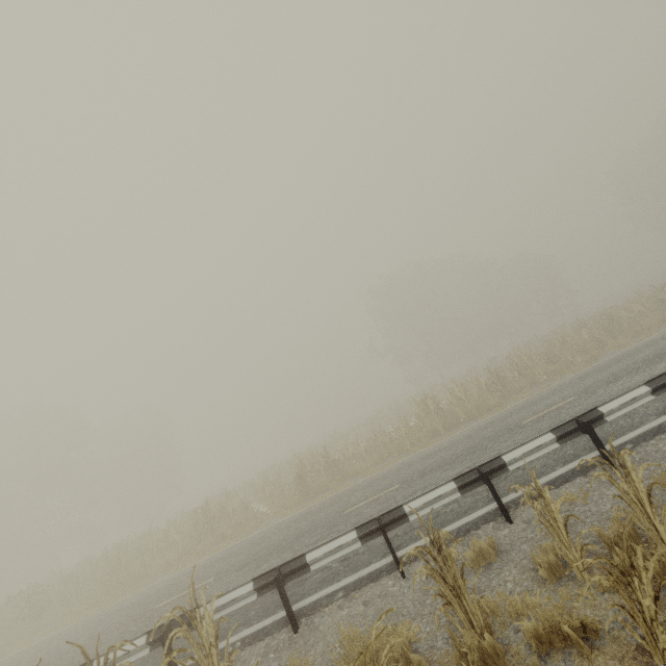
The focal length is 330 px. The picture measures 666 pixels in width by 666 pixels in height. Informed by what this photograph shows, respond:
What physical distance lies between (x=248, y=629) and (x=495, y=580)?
4481 millimetres

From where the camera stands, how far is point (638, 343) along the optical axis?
1344 cm

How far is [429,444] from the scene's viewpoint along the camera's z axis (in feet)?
46.0

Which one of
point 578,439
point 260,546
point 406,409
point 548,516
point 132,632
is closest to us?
point 548,516

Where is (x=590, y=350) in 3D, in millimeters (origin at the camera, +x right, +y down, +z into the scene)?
(12472, 831, 16125)

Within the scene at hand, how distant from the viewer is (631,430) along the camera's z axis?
21.2 feet

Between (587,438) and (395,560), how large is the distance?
475 centimetres

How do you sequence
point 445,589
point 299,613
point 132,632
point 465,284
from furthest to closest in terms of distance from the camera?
point 465,284
point 132,632
point 299,613
point 445,589

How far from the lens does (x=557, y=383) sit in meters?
13.5

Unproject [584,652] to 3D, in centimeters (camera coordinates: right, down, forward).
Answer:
(231, 294, 306)

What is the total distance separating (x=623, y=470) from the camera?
3.77m

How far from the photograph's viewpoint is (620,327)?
60.7 feet

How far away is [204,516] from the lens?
1616 cm

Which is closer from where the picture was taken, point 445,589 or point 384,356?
point 445,589

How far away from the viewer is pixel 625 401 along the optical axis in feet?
20.1

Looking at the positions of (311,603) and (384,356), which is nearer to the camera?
(311,603)

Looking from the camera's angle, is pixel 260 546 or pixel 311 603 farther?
pixel 260 546

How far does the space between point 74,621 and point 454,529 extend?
658 inches

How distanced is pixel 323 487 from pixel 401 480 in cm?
627

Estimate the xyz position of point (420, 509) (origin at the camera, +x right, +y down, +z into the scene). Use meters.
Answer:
(1.59, 3.18, 6.01)

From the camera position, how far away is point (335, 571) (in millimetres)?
6488
